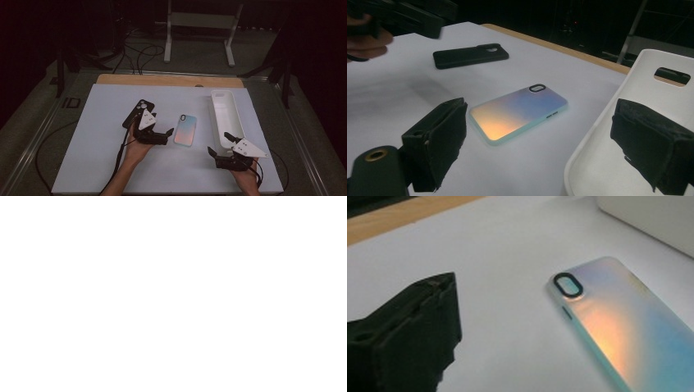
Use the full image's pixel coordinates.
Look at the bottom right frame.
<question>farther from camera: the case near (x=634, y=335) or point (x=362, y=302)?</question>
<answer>Point (x=362, y=302)</answer>
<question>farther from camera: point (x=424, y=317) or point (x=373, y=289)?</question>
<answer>Point (x=373, y=289)</answer>
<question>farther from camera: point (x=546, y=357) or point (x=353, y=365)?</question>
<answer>Point (x=546, y=357)</answer>
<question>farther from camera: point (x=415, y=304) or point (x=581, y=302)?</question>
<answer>Point (x=581, y=302)</answer>
